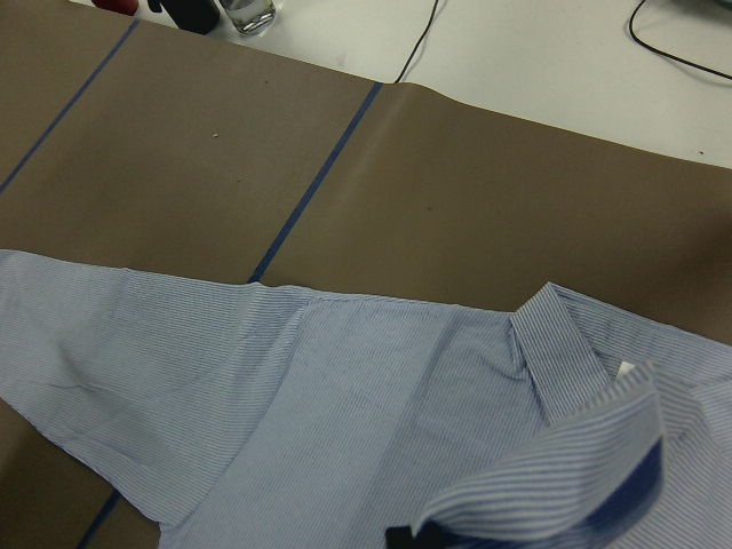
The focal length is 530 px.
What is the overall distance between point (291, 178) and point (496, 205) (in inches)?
8.20

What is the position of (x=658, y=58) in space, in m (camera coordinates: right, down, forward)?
(0.323, -0.238, 0.585)

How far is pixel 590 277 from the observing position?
41.2cm

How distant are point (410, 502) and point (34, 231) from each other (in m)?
0.520

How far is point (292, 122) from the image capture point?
0.569 m

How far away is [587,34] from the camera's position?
62.4 cm

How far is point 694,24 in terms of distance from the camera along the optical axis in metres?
0.591

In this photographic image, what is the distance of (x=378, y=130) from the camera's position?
1.738ft

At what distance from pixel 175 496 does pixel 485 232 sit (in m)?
0.337

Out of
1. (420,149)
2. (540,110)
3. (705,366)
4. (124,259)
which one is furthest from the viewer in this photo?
(540,110)

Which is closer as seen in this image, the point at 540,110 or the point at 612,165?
the point at 612,165

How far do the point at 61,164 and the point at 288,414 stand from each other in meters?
0.452

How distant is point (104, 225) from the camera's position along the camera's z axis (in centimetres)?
58.2

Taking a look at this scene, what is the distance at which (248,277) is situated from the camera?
1.647 ft

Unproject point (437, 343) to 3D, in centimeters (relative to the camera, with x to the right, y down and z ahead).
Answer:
(5.6, 5.7, 42.4)

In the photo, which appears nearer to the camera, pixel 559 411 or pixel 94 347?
pixel 559 411

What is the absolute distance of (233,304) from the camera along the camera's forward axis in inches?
19.29

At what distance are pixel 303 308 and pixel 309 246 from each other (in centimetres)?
6.4

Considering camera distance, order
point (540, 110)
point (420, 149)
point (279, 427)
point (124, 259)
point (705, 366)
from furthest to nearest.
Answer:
1. point (540, 110)
2. point (124, 259)
3. point (420, 149)
4. point (279, 427)
5. point (705, 366)

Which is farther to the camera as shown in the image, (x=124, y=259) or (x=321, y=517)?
(x=124, y=259)

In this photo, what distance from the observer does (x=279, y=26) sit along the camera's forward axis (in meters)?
0.781

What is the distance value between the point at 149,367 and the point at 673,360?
17.08 inches

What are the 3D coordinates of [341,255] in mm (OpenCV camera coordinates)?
(-24, -16, 484)
